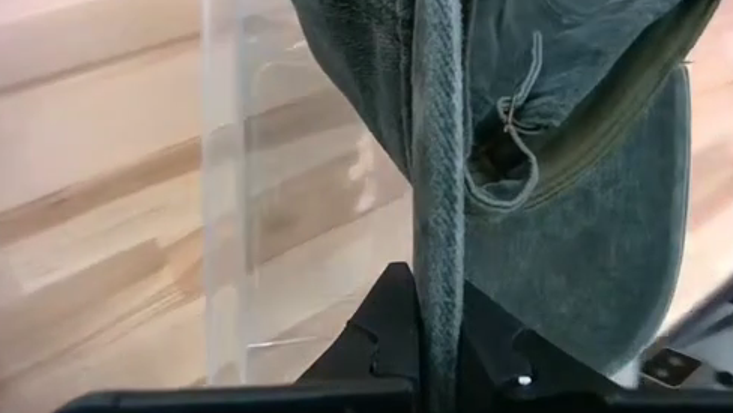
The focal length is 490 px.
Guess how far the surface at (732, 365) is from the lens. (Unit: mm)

1697 millimeters

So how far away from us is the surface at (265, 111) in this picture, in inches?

12.1 inches

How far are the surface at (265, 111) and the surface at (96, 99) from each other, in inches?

3.6 inches

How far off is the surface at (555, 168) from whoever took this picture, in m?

0.156 meters

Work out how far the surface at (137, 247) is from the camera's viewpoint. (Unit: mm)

285 millimeters

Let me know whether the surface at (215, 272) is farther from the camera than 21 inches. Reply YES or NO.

NO

